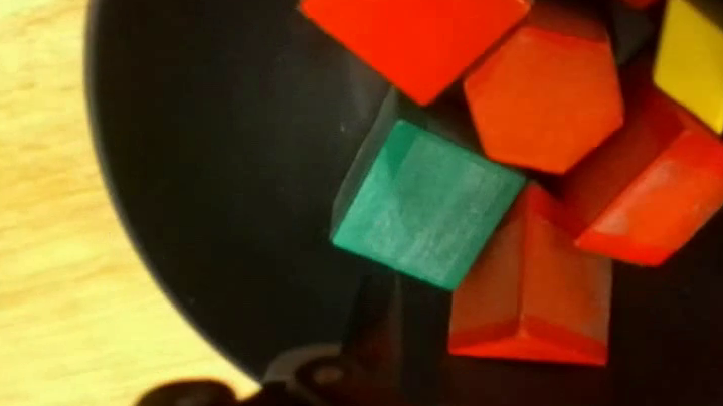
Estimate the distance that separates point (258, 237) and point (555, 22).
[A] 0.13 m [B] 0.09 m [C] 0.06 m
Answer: [B]
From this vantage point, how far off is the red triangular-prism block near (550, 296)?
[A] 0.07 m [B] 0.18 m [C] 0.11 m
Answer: [B]
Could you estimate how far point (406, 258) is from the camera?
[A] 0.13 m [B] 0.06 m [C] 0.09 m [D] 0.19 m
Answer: [D]
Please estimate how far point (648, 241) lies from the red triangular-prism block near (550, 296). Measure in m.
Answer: 0.03 m
